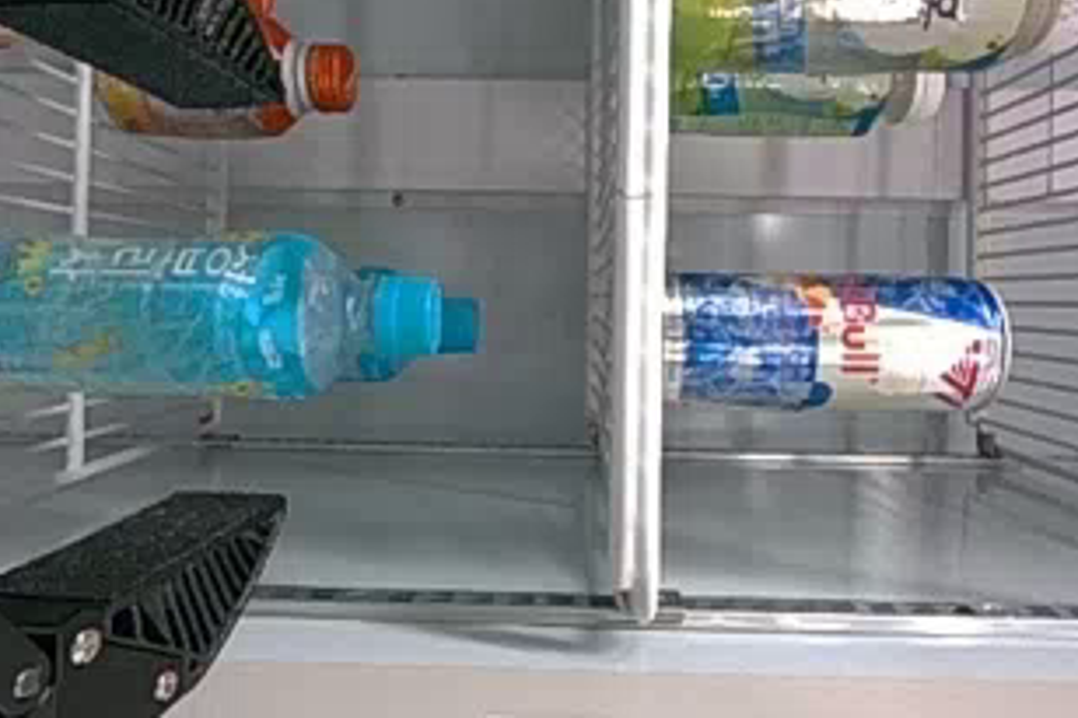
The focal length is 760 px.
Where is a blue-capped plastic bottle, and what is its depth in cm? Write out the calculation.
Pixel: (239, 316)
Endpoints: (180, 392), (183, 242)
Apparent span = sqrt((183 - 180)^2 + (392 - 242)^2) = 150 px
Physical span ≈ 5.5 cm
Distance = focal length * physical span / apparent span = 760 * 5.5 / 150 = 27.9 cm
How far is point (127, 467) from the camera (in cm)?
46.3
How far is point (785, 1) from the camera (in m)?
0.28
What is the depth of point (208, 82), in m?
0.16
